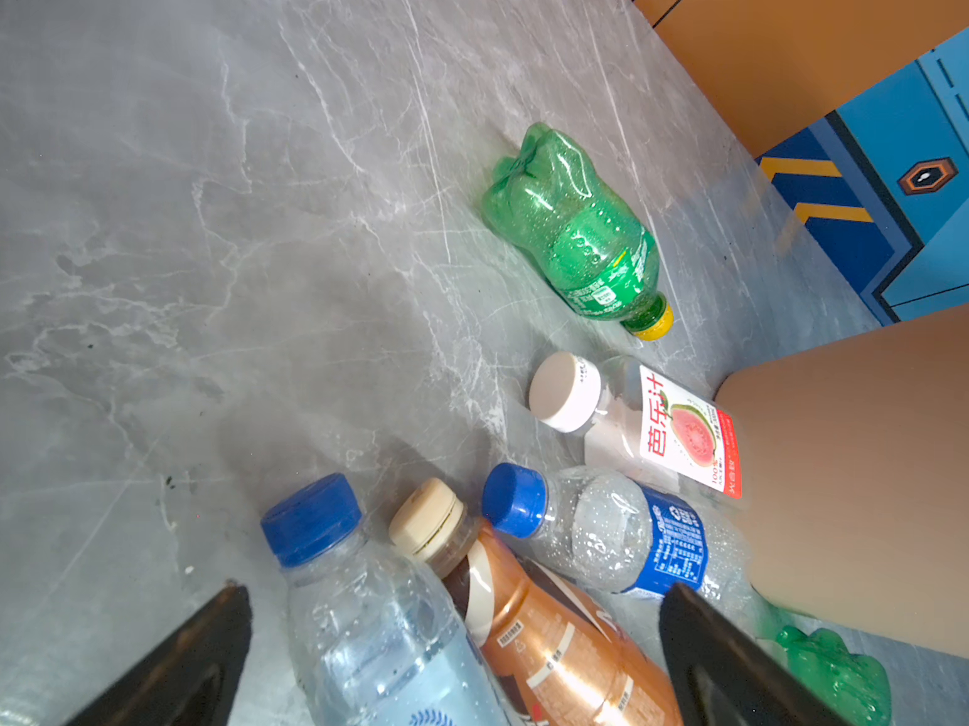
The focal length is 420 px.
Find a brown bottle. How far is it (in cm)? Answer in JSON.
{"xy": [587, 691], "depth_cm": 16.6}
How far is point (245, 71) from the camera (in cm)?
21.1
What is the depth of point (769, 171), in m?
0.54
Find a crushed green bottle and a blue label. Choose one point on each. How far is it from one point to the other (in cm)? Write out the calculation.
Crushed green bottle: at (549, 205), depth ≈ 22.4 cm
Blue label: at (679, 555), depth ≈ 20.9 cm
Gap across the image ≈ 17.8 cm
Depth gap = 22.4 - 20.9 = 1.5 cm
Straight-line distance = √(gap across the image² + depth gap²) = √(17.8² + 1.5²) = 17.9 cm
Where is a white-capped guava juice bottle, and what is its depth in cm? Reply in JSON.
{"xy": [658, 434], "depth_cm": 23.5}
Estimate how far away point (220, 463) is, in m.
0.17
